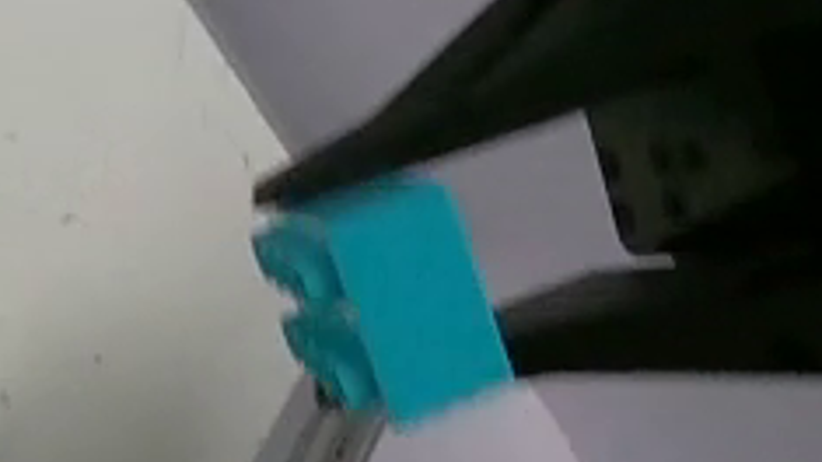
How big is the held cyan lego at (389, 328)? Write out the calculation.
Actual span ~ 3.6 cm
Opposite edges: (345, 194), (421, 423)
Apparent span = sqrt((421 - 345)**2 + (423 - 194)**2) = 241 px
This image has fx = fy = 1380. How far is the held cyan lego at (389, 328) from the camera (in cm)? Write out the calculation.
Depth = focal length * actual span / apparent span = 1380 * 3.6 / 241 = 20.6 cm
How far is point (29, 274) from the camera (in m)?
0.500
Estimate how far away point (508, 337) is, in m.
0.233
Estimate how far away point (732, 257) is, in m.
0.237
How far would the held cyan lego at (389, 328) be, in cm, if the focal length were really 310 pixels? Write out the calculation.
Depth = focal length * actual span / apparent span = 310 * 3.6 / 241 = 4.6 cm
